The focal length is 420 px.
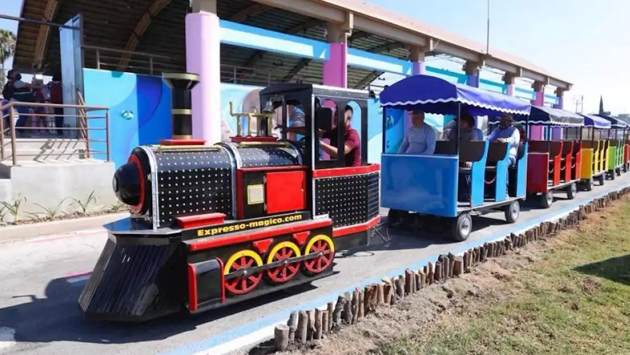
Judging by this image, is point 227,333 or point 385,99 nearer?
point 227,333

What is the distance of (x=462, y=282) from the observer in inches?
180

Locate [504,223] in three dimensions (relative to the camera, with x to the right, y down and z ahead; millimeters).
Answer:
(3699, 902, 8241)

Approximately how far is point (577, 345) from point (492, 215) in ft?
19.6

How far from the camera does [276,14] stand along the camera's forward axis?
17010 mm

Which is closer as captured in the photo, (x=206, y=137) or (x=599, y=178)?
(x=206, y=137)

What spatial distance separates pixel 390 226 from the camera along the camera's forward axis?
781 cm

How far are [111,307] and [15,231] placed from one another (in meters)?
4.58

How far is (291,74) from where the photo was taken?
23.4m

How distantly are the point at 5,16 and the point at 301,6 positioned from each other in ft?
25.6

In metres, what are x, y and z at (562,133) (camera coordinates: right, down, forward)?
(12.56, -2.24, 21.43)

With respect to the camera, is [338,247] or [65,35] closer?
[338,247]

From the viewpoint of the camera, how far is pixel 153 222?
150 inches

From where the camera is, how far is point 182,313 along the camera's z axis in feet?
13.7

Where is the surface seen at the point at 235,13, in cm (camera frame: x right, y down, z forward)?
(-322, -660, 1676)

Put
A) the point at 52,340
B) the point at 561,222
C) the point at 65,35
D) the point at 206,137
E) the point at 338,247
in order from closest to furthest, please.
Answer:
the point at 52,340
the point at 338,247
the point at 561,222
the point at 206,137
the point at 65,35

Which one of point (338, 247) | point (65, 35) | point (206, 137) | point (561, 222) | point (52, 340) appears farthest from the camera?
point (65, 35)

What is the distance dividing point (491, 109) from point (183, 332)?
6141 millimetres

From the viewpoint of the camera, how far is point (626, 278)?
4840mm

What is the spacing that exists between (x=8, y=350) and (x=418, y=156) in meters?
5.72

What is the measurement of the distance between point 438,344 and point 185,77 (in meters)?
3.24

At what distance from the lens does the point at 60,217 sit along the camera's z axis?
7.66m

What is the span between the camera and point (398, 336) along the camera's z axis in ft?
11.4
